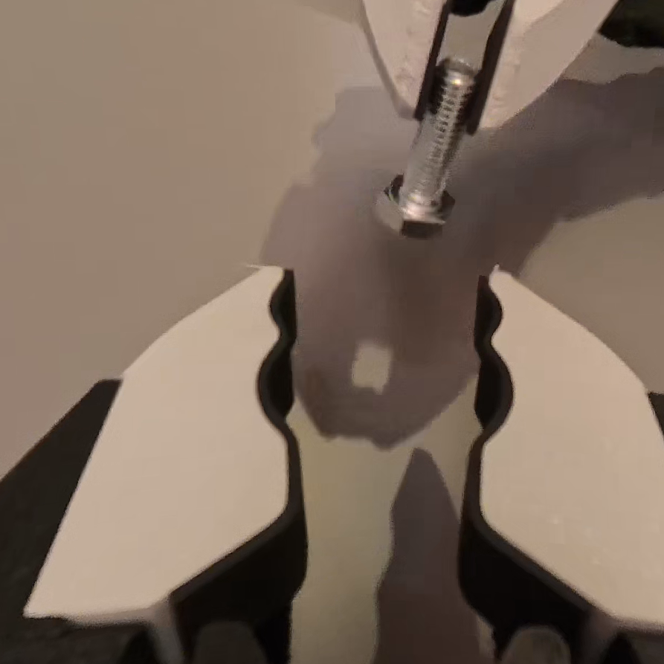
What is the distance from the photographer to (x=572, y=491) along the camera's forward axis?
2.91 inches

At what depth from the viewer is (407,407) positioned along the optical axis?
0.195m

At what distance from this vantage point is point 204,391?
9.3 cm

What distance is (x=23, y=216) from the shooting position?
215 millimetres

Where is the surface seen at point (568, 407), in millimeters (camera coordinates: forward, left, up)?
(87, -36, -11)

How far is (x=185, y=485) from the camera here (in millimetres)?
78

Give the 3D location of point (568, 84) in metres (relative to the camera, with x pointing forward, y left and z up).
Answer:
(0.298, -0.125, 0.128)

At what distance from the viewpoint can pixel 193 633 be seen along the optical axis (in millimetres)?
67

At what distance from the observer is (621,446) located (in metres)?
0.080

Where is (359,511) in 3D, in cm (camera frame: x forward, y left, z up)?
(17.6, -1.0, -5.3)

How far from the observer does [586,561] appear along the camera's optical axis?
2.58 inches

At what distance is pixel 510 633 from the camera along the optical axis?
0.243 feet
